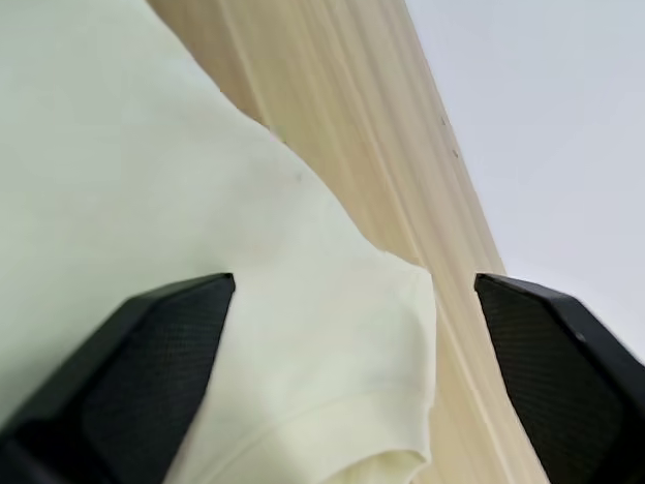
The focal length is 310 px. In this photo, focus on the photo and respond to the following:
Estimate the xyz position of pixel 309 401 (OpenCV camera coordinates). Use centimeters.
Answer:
(-0.5, 5.8, 11.2)

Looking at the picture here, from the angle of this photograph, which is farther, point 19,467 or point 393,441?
point 393,441

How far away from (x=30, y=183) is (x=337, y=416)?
12.8 centimetres

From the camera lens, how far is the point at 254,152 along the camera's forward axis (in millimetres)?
126

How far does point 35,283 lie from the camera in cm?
9.0

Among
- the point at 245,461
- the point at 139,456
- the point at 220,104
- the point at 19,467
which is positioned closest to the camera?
the point at 19,467

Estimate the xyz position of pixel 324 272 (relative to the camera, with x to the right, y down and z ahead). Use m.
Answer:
(0.001, 0.013, 0.137)

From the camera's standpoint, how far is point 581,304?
6.7 cm

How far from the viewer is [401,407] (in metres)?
0.139

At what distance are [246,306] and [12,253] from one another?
6.7 centimetres

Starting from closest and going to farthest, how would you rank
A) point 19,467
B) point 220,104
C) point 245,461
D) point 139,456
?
1. point 19,467
2. point 139,456
3. point 245,461
4. point 220,104

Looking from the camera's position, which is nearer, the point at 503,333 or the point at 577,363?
the point at 577,363

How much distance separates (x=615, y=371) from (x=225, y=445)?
0.308ft

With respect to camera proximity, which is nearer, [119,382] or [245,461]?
[119,382]

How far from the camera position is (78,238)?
9.8cm

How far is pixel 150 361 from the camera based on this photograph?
0.067m

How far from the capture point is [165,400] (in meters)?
0.073

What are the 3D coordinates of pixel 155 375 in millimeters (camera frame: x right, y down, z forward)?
(-37, 30, 69)

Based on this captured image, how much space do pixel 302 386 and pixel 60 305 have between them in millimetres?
80

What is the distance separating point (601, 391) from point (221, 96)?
142 mm

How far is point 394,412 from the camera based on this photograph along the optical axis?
0.135m

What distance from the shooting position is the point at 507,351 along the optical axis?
3.21 inches

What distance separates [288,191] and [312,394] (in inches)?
3.15
